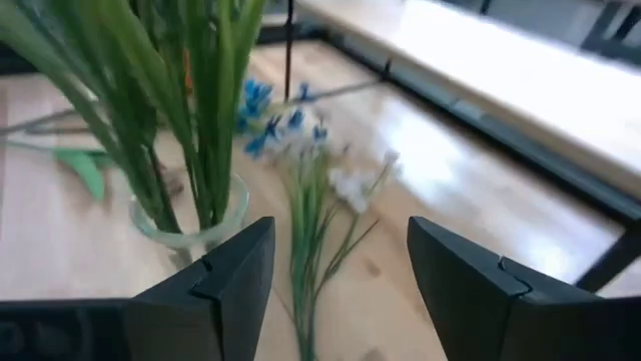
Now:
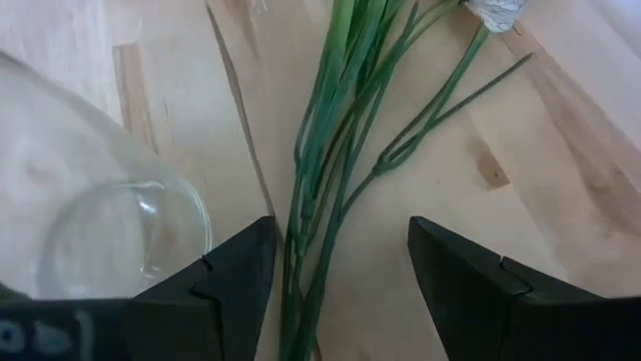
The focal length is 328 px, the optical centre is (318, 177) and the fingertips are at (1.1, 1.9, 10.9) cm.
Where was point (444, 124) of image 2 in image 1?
[350, 254]
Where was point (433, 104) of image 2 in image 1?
[343, 245]
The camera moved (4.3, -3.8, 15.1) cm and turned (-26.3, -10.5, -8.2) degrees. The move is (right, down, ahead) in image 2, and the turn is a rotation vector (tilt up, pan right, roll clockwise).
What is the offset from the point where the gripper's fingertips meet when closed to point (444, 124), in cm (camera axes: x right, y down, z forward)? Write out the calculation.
Match in image 1: (350, 254)
Lens distortion: too large to triangulate
Depth ≈ 13.0 cm
Right of the camera = (x − centre x) × depth / focal length = (444 − 318) × 13.0 / 328 = 5.0 cm
Down from the camera = (y − centre y) × depth / focal length = (124 − 177) × 13.0 / 328 = -2.1 cm
From the fingertips = (right, down, depth) − fingertips = (5.0, -2.1, 13.0) − (1.1, 1.9, 10.9) = (3.9, -4.0, 2.1) cm
Between the fingers? no
